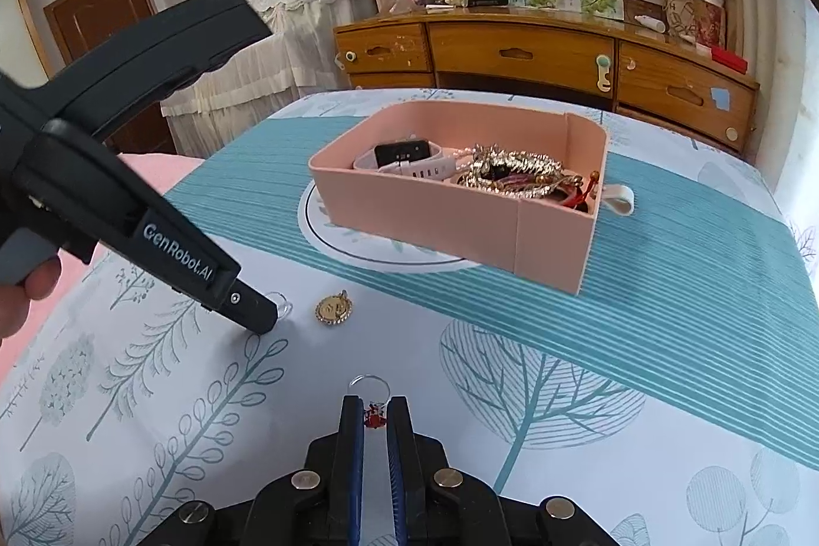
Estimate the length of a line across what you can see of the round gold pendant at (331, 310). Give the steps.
True size ≈ 2.0 cm
Endpoints: (317, 316), (352, 303)
Size in pixels = √((352 - 317)² + (316 - 303)²) = 37 px
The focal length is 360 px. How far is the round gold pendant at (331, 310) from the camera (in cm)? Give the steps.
Distance = focal length · true size / size in pixels = 360 · 2.0 / 37 = 19.5 cm
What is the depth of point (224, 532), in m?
0.064
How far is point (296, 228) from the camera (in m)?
0.253
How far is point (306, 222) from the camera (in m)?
0.255
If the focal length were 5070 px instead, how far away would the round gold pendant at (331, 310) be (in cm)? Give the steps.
Distance = focal length · true size / size in pixels = 5070 · 2.0 / 37 = 274.1 cm
